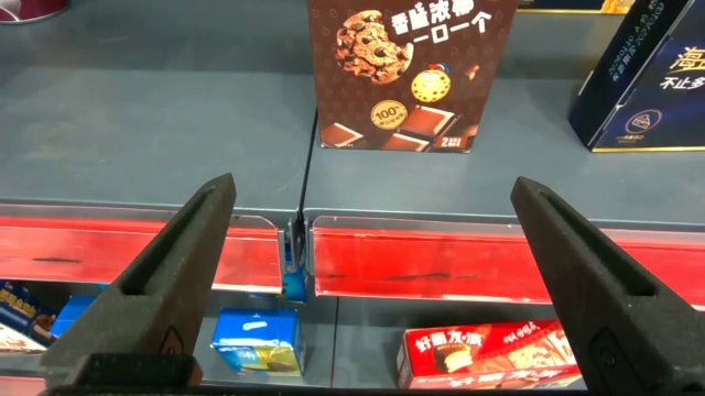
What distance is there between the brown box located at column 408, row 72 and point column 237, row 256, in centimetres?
13.7 centimetres

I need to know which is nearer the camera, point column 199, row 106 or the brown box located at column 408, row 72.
The brown box located at column 408, row 72 sits closer.

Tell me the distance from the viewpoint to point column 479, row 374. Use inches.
I'd say 16.1 inches.

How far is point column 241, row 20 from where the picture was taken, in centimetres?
It's about 32.3 centimetres away.

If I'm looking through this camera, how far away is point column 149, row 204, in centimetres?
Around 19.7 centimetres.

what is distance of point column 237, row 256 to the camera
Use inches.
The depth is 8.0 inches.

